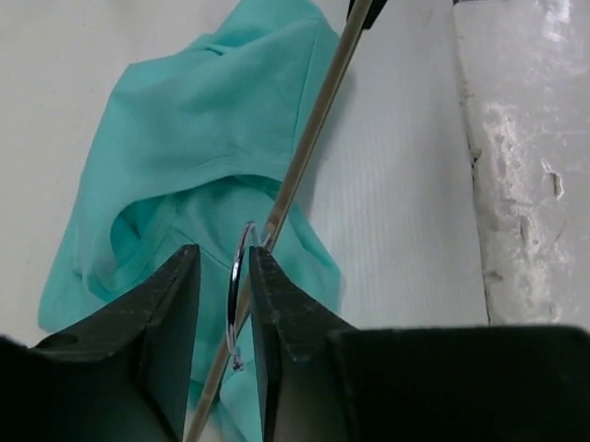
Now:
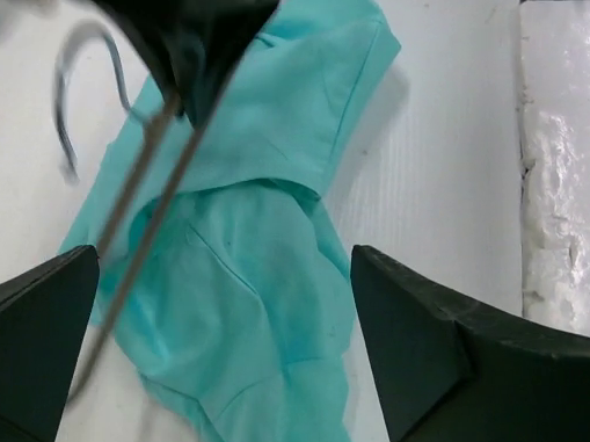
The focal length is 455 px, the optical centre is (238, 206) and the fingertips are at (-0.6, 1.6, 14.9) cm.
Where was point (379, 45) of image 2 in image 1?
[321, 41]
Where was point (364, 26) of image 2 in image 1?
[305, 24]
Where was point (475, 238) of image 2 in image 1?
[435, 227]
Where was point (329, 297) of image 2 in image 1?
[313, 289]
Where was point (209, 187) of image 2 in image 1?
[185, 189]
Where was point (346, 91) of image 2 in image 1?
[296, 86]
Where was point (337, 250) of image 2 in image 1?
[314, 242]
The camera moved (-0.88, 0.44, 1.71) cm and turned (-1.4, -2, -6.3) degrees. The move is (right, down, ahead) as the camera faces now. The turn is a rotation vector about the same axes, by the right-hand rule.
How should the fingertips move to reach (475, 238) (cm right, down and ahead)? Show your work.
In image 1: (435, 227)
Lens distortion: small
With the camera's turn undone = (435, 227) rotated by (1.4, 2, 6.3) degrees = (451, 239)
Parallax in x = 451 - 475 = -24 px
Pixels from centre = 451 - 238 = 213 px
Depth = (focal length * move right - pixels from centre * move ahead) / parallax = (455 * (-0.88) - 213 * 1.71) / (-24) = (-400.4 - 364.23) / (-24) = -764.63 / (-24) = 31.9 cm
Right of the camera ≈ 16.8 cm
Down from the camera ≈ 2.3 cm
Offset = (right, down, depth) - fingertips = (16.8, 2.3, 31.9) - (-0.6, 1.6, 14.9) = (17.4, 0.7, 17.0) cm
Between the fingers? no
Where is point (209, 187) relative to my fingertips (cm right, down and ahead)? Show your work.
In image 1: (185, 189)
Lens distortion: too large to triangulate
Estimated depth ≈ 30.2 cm
Right of the camera = (x - centre x) * depth / focal length = (209 - 238) * 30.2 / 455 = -1.9 cm
Down from the camera = (y - centre y) * depth / focal length = (187 - 206) * 30.2 / 455 = -1.3 cm
Offset = (right, down, depth) - fingertips = (-1.9, -1.3, 30.2) - (-0.6, 1.6, 14.9) = (-1.3, -2.9, 15.3) cm
Between the fingers? no
